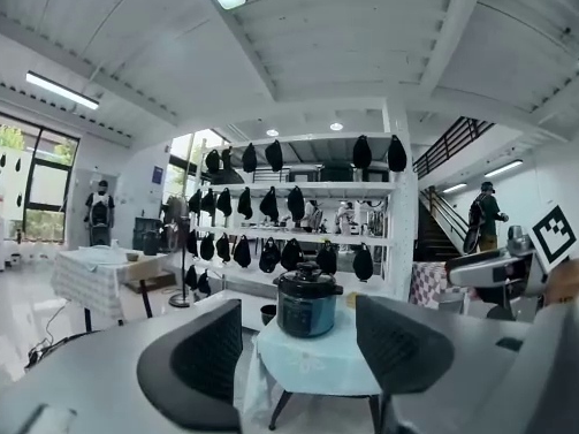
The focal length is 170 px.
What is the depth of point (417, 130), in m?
4.21
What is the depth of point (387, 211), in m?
1.74
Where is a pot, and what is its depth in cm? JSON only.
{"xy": [305, 301], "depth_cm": 59.9}
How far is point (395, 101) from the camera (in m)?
1.69
